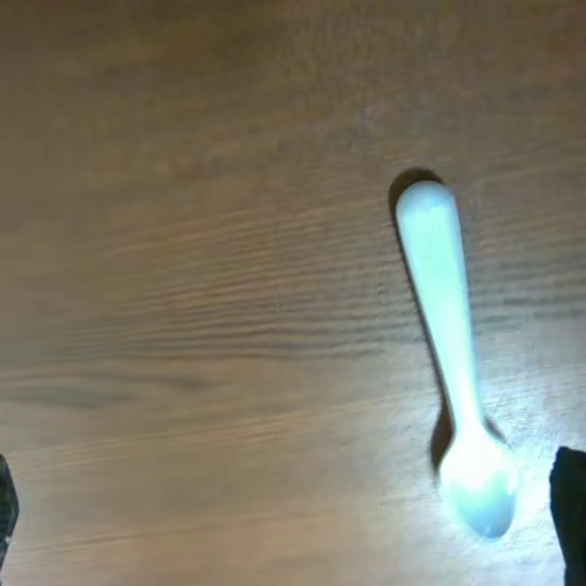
> How far must I push the gripper forward so the fingertips line up with the spoon at pixel (477, 469)? A rough figure will do.
10 centimetres
> distance left right from fingers to the spoon at pixel (477, 469)? A rough figure will do.
right 9 centimetres
